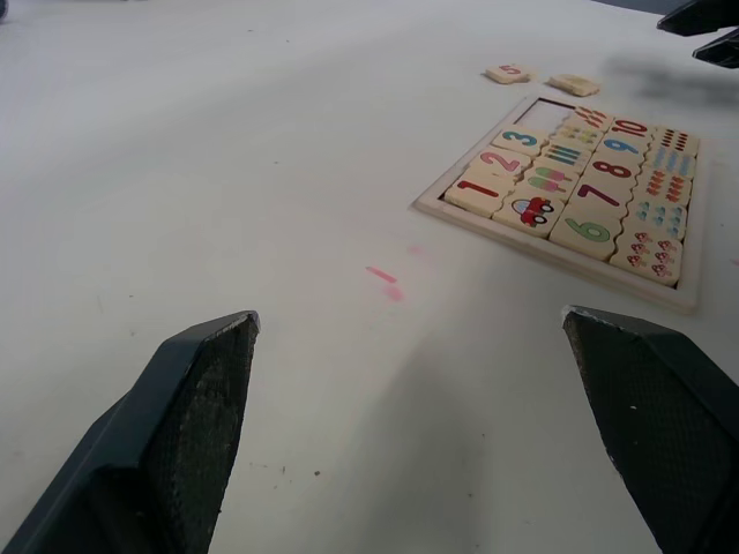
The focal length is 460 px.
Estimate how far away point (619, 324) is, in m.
0.09
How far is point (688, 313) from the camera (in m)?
0.19
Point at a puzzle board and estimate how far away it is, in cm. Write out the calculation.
Position in the image: (598, 193)
Opposite edges: (472, 147), (702, 228)
Size in pixels = √((702 - 472)² + (228 - 147)²) = 244 px
Actual size ≈ 13.3 cm
Distance = focal length × actual size / size in pixels = 460 × 13.3 / 244 = 25.1 cm
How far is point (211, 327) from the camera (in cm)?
8.4
